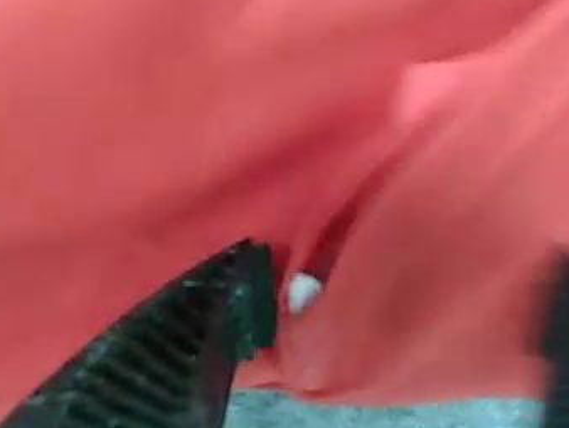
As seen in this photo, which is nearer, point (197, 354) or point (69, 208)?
point (197, 354)

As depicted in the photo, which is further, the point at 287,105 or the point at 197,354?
the point at 287,105

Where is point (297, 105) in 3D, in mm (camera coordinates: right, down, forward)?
(2, -21, 144)

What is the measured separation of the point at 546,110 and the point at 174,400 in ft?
0.276

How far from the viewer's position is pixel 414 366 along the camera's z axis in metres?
0.155

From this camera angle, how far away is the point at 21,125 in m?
0.139

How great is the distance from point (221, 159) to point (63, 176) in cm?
3.0

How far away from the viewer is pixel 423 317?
0.152 meters

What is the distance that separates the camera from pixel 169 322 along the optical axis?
0.371 ft

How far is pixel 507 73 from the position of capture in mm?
137

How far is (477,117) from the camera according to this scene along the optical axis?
139 millimetres

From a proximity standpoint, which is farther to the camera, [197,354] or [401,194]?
[401,194]

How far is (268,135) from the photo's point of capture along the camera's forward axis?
14.6 cm

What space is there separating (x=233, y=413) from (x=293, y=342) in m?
0.064

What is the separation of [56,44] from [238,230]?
0.162 ft

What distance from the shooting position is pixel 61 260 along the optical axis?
15.4 cm

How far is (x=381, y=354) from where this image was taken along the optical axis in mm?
154

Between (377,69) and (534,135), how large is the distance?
3.1 centimetres

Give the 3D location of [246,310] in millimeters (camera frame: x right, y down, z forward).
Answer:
(-6, 16, 127)

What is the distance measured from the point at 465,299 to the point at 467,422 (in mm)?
64

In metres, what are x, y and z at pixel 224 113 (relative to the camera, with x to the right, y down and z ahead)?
(-0.011, -0.019, 0.144)
